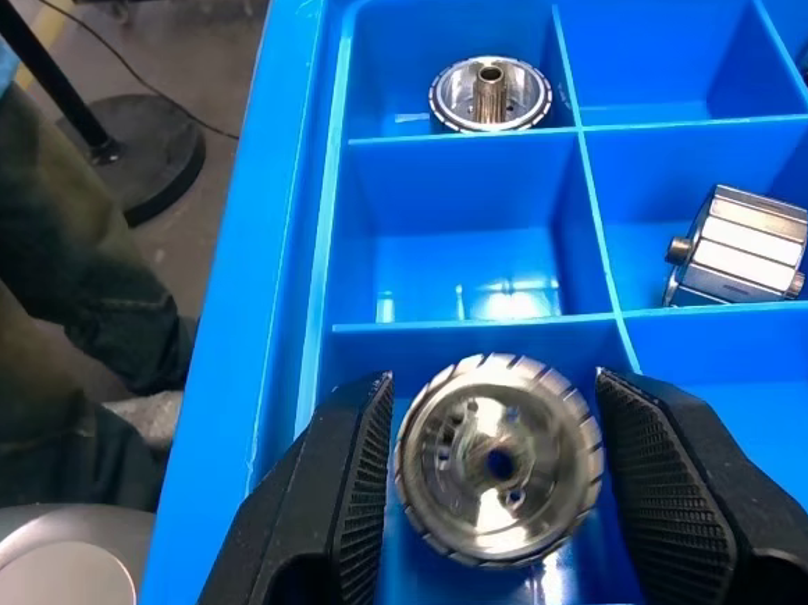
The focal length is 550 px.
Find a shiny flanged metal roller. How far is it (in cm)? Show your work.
Position in the image: (499, 451)
Edge pixels: (499, 353), (499, 566)
Apparent size = 566 − 353 = 213 px
Physical size ≈ 3.7 cm
Distance from the camera = focal length × physical size / apparent size = 550 × 3.7 / 213 = 9.6 cm
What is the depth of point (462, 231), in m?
0.16
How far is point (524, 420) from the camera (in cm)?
9.9
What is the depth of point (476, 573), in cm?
11.4
